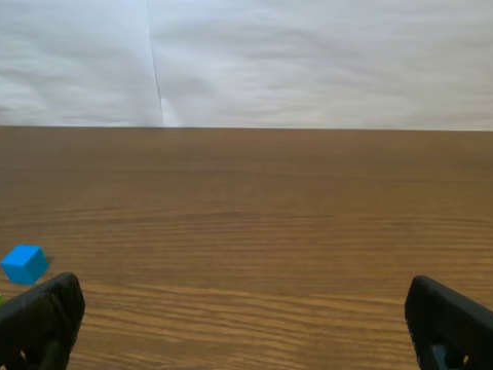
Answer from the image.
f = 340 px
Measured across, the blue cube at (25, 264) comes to 1.6 inches.
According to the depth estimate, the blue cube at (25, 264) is 12.6 inches from the camera.
